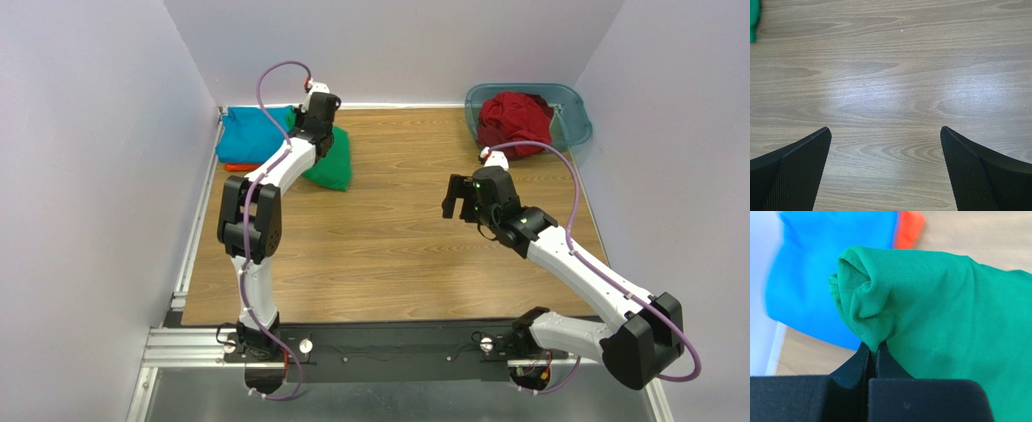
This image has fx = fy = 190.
The teal-blue t-shirt at (822,277) and the green t-shirt at (959,321): which is further from the camera?
Answer: the teal-blue t-shirt
Is the point at (876,310) in front of the point at (789,284), as seen from the camera? (Y/N)
Answer: Y
Now find how far the orange t-shirt at (908,228) is from the point at (1004,332).
Answer: 7.3 inches
20 inches: is the orange t-shirt at (908,228) farther than that from the camera? (Y/N)
Answer: N
